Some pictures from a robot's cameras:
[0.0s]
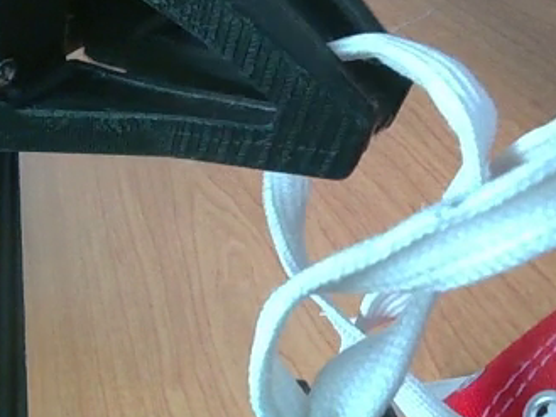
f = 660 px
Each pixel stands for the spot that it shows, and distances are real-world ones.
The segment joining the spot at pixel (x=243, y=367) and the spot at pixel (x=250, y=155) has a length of 153 mm.
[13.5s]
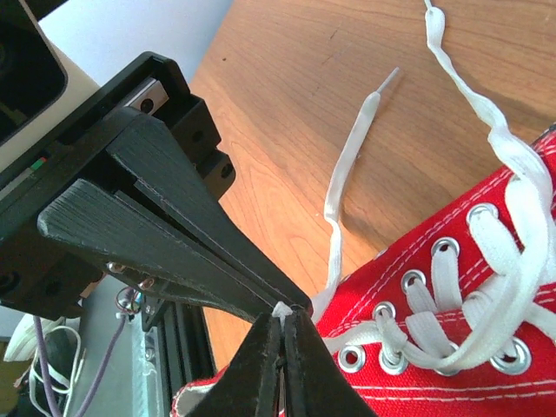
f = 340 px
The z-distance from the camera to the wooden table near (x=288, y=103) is 318 mm.
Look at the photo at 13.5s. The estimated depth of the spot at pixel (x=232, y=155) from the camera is 378 mm.
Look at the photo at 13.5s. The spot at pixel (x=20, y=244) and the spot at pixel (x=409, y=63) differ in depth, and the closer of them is the spot at pixel (x=20, y=244).
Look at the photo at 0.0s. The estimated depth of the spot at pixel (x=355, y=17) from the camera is 112 mm.
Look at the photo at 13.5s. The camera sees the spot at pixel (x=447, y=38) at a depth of 197 mm.
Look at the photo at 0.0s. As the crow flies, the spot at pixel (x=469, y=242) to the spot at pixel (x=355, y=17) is 53 mm.
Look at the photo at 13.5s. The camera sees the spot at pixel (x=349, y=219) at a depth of 217 mm.
